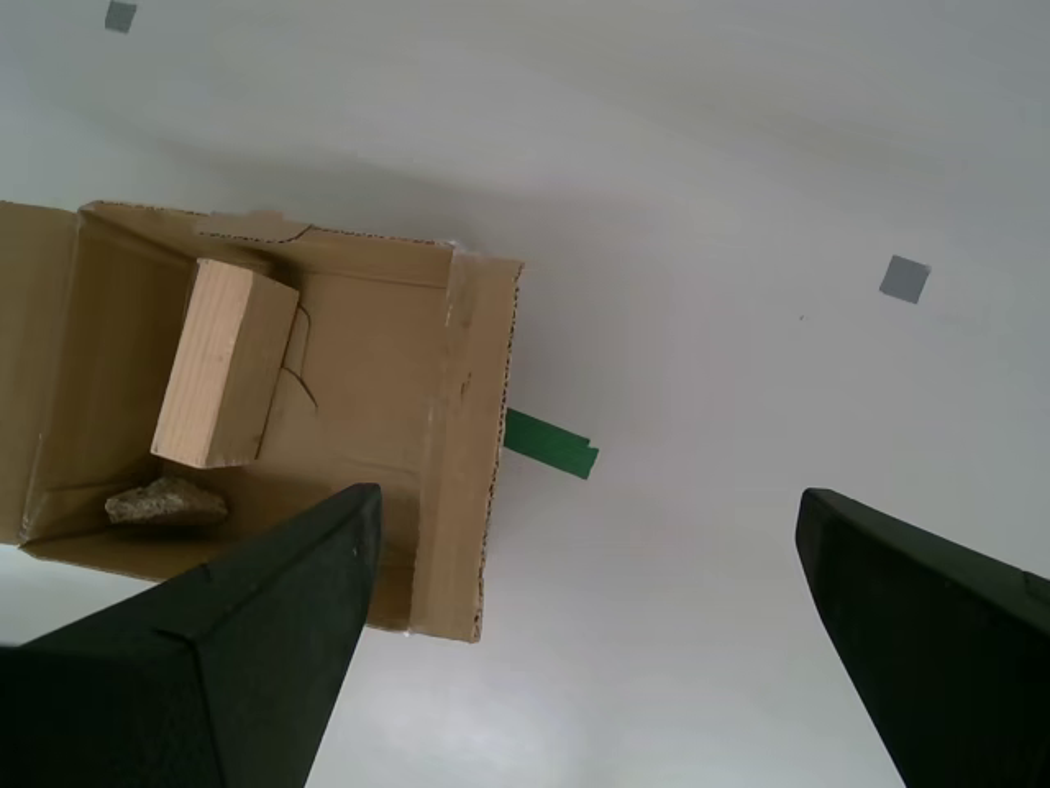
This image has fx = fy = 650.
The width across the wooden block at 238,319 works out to 2.5 inches.
